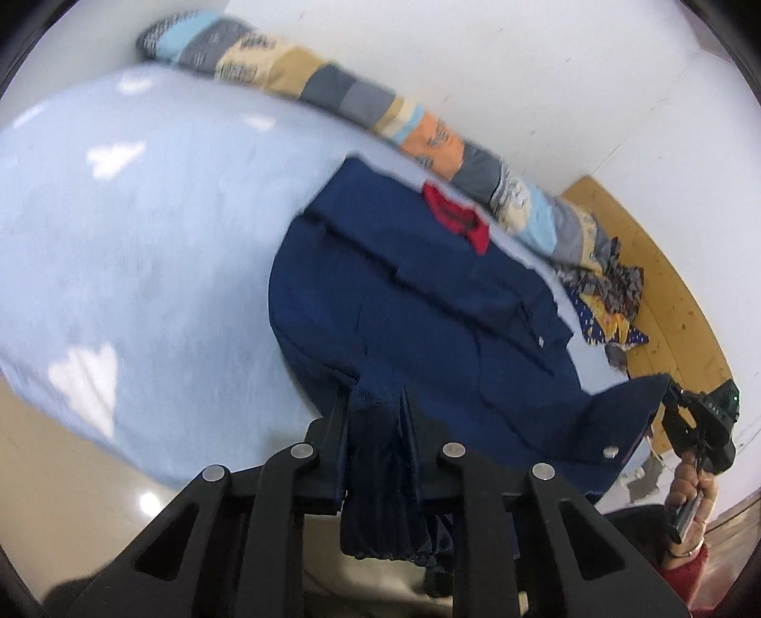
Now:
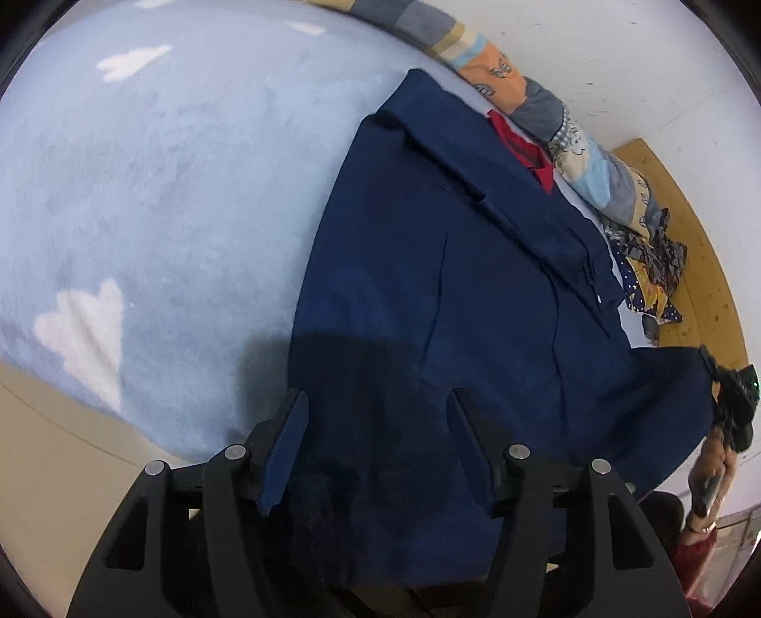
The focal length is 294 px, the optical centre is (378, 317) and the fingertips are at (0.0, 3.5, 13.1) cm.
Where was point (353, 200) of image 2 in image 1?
[279, 288]
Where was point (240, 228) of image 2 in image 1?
[197, 309]
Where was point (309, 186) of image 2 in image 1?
[248, 278]
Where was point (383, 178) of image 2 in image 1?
[304, 267]
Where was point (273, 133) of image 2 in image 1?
[220, 234]
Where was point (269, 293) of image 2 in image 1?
[217, 357]
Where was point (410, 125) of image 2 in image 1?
[332, 216]
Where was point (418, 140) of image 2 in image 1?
[338, 228]
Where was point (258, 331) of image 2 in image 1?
[209, 384]
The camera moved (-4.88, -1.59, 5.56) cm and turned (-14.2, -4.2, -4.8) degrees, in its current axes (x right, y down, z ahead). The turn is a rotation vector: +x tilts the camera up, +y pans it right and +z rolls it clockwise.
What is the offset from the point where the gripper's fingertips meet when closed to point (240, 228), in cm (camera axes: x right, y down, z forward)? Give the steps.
Match in image 1: (197, 309)
Lens distortion: too large to triangulate
Depth by eye: about 14.9 cm
Right of the camera: about -7.9 cm
Down from the camera: about -5.1 cm
Offset = (right, down, depth) - fingertips = (-7.9, -5.1, 14.9) - (0.0, 3.5, 13.1) = (-7.9, -8.6, 1.8) cm
Between the fingers? no
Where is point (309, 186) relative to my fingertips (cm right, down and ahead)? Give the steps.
Match in image 1: (248, 278)
Lens distortion: too large to triangulate
Depth by eye: about 18.3 cm
Right of the camera: about -4.7 cm
Down from the camera: about -9.0 cm
Offset = (right, down, depth) - fingertips = (-4.7, -9.0, 18.3) - (0.0, 3.5, 13.1) = (-4.7, -12.5, 5.2) cm
Between the fingers? no
